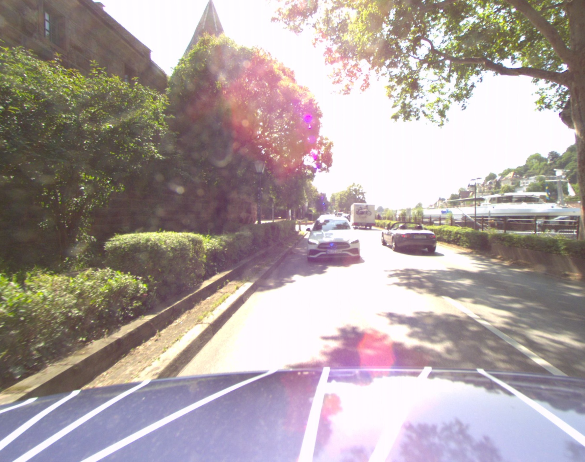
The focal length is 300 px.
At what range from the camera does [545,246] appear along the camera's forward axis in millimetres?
7739

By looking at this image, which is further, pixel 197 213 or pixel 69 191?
pixel 197 213

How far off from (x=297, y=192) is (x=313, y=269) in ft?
29.3

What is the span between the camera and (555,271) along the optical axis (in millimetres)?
7351

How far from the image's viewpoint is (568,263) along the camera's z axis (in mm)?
6909

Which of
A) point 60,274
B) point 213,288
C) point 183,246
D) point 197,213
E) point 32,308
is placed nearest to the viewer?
point 32,308

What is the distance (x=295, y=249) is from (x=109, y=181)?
8.73 m

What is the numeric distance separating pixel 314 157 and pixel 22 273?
14.0 m

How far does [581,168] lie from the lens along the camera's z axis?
7.88 metres

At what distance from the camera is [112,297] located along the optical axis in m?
3.57

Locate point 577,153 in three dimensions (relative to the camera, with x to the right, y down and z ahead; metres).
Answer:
(8.72, -2.34, 8.07)

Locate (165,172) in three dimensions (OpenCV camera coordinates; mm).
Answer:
(-3543, -1684, 9041)

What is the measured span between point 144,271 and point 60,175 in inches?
195

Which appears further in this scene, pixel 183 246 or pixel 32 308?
pixel 183 246

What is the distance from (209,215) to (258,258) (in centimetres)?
1573

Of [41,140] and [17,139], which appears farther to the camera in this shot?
[41,140]

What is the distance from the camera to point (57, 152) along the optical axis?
682 centimetres

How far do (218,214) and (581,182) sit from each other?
60.0 feet

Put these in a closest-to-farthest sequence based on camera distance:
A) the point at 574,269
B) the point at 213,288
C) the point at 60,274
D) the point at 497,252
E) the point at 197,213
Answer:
the point at 213,288 < the point at 574,269 < the point at 60,274 < the point at 497,252 < the point at 197,213

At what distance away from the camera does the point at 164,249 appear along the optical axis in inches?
194

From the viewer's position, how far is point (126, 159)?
8639 millimetres

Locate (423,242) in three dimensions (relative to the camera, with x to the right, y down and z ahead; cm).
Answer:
(479, 41, 1032)

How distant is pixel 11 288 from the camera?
6.61 meters
